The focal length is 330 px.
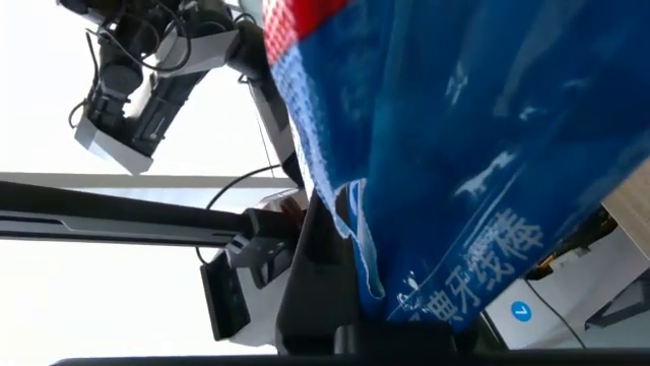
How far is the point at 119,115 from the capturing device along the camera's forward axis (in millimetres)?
694

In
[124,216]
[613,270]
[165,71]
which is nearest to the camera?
[124,216]

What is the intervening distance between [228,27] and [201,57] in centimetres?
7.4

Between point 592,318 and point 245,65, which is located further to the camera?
point 592,318

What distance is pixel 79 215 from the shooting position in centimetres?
30.3

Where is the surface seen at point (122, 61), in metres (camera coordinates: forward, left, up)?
(0.632, 0.385, 0.226)

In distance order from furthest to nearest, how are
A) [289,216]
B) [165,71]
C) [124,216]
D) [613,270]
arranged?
[613,270]
[165,71]
[289,216]
[124,216]

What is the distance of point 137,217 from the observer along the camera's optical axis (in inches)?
13.27

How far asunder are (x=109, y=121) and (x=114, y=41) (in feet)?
0.55

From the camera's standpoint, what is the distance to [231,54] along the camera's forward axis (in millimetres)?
638

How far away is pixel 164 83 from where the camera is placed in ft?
2.22

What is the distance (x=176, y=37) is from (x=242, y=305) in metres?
0.50

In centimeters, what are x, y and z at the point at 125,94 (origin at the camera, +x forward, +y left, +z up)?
(66.5, 39.9, 17.3)

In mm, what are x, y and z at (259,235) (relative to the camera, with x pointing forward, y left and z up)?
(418, 81, -69)

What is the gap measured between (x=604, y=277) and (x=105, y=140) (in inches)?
49.50

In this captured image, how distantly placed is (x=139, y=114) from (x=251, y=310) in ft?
1.58

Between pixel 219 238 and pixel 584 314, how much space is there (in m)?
1.01

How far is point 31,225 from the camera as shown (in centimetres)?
28.9

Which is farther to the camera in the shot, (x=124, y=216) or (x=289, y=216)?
(x=289, y=216)

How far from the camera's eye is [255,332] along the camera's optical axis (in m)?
0.49

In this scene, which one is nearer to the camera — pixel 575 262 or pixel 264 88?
pixel 264 88

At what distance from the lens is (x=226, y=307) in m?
0.54

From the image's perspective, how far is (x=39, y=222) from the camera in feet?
0.95
